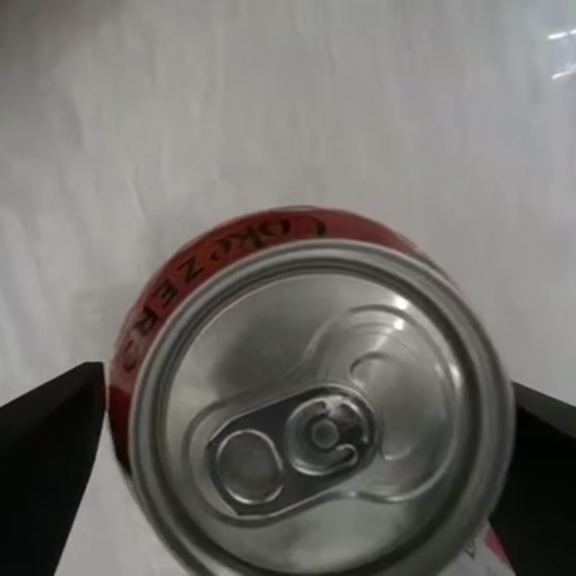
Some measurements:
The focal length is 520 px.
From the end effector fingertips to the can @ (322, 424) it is 0.036 meters.
